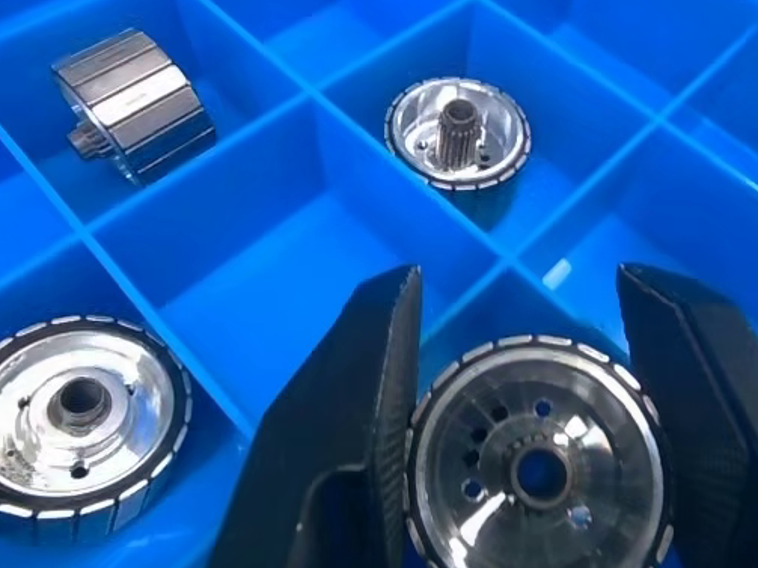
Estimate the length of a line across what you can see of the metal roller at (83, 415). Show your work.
True size ~ 3.9 cm
Edge pixels: (83, 318), (83, 541)
Size in the image = 541 - 318 = 223 px
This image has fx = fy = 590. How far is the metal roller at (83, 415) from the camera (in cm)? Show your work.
Distance = focal length * true size / size in the image = 590 * 3.9 / 223 = 10.3 cm
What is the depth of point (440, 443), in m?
0.078
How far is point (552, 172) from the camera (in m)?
0.163
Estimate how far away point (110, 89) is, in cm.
12.9
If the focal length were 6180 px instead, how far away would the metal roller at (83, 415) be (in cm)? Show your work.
Distance = focal length * true size / size in the image = 6180 * 3.9 / 223 = 108.1 cm
